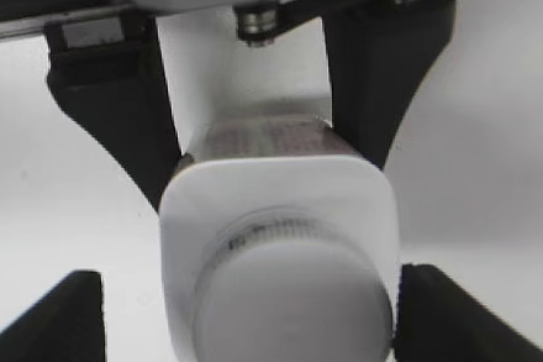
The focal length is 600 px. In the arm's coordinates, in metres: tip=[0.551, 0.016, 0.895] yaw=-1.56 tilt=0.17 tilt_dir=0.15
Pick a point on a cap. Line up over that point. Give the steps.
Cap: pixel (291, 344)
Going straight down, the gripper lands at: (252, 314)
Gap right in the image ≈ 0.007 m
Gap up in the image ≈ 0.000 m
Image right, in the arm's axes = (cos(yaw), sin(yaw)) = (cos(-1.56), sin(-1.56)) = (0.011, -1.000)
Image up, in the arm's axes = (-sin(yaw), cos(yaw)) = (1.000, 0.011)
Move = gap right × image right + gap up × image up = 0.007 × (0.011, -1.000) + 0.000 × (1.000, 0.011) = (0.000, -0.007) m
New position = tip + move = (0.551, 0.016) + (0.000, -0.007) = (0.551, 0.009) m
Length of the move = √(0.000² + (-0.007)²) = 0.007 m
Lined up to begin with (within 0.02 m)? 0.007 < 0.02, so yes
